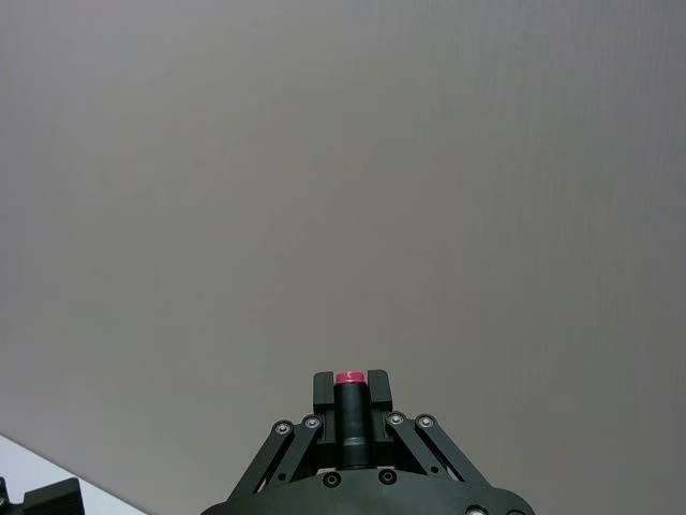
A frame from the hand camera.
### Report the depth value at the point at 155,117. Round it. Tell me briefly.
In camera coordinates, the point at 155,117 has a depth of 35 centimeters.

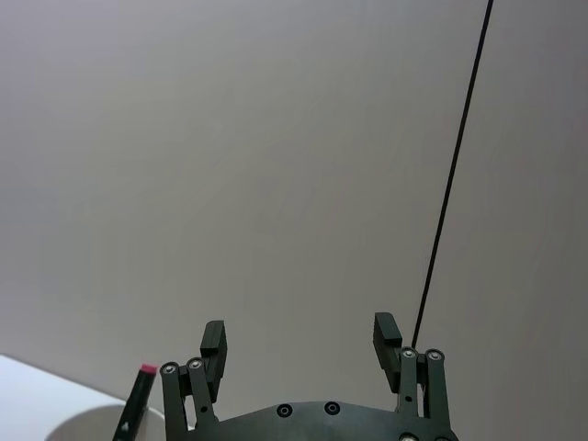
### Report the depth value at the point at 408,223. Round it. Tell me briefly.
In camera coordinates, the point at 408,223 has a depth of 36 centimeters.

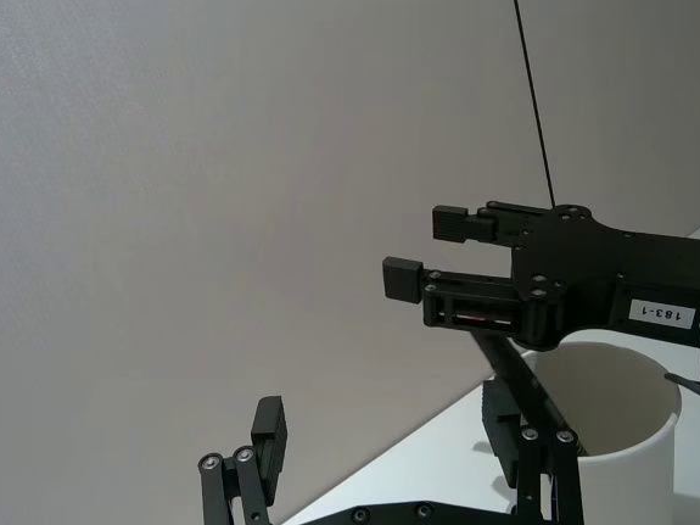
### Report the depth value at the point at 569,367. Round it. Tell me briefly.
In camera coordinates, the point at 569,367 has a depth of 27 centimeters.

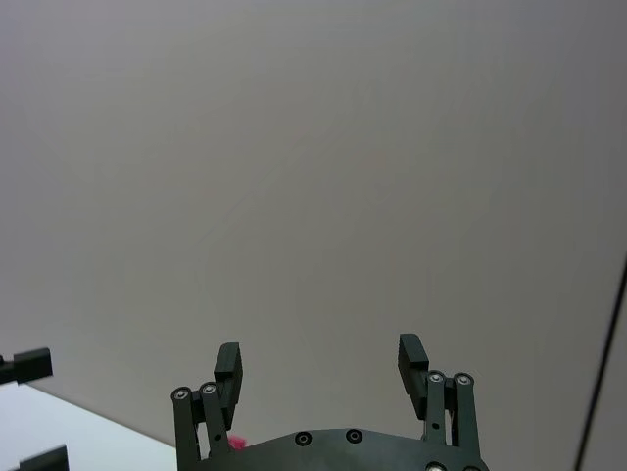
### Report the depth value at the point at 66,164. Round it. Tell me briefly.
In camera coordinates, the point at 66,164 has a depth of 44 centimeters.

